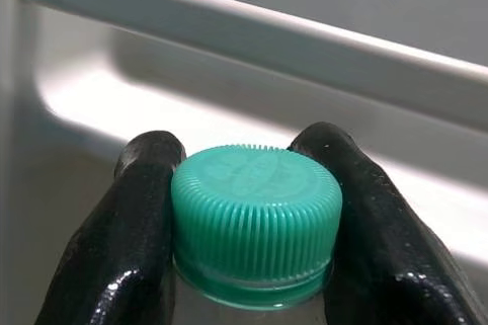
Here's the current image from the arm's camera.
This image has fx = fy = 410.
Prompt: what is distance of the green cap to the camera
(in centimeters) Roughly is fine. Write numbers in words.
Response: Six centimetres.

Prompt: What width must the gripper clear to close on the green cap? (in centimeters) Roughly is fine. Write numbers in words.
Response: Three centimetres.

